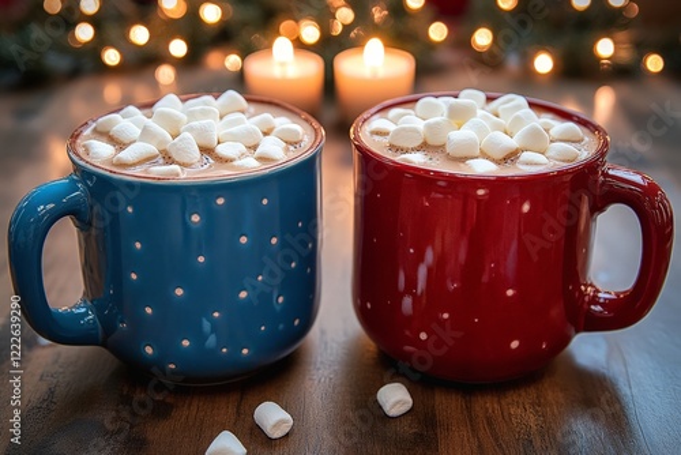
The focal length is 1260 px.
In camera coordinates, the red mug handle near <651, 252> has a depth of 0.500 meters.
Point <283, 211> sits 0.490 meters from the camera.
From the viewpoint of this photo, the blue mug near <180, 263> is 0.479 meters away.
